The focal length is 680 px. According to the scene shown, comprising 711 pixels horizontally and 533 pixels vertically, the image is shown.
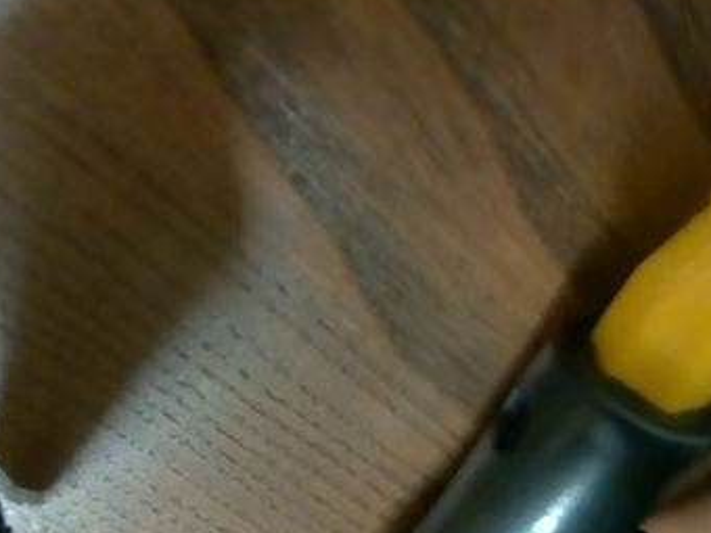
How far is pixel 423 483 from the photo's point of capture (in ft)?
0.303

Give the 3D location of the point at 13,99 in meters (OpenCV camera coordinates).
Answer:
(-0.031, -0.015, 0.059)

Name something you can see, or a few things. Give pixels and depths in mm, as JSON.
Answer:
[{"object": "screwdriver", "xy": [525, 521], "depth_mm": 70}]

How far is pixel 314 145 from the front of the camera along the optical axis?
0.206 feet

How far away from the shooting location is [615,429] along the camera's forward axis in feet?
0.212

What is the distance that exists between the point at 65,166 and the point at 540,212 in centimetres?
4.6

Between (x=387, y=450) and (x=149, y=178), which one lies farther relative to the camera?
(x=387, y=450)

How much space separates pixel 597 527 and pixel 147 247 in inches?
2.09

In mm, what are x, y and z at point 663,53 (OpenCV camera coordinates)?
(25, -17, 59)

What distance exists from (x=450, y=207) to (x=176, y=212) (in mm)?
27

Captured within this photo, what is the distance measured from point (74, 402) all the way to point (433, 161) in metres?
0.053

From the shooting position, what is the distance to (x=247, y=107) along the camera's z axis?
0.060m

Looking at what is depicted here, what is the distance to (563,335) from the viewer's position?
74 mm

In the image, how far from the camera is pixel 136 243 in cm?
6.8

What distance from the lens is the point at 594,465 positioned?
0.066 meters

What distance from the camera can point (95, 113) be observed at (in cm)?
6.0
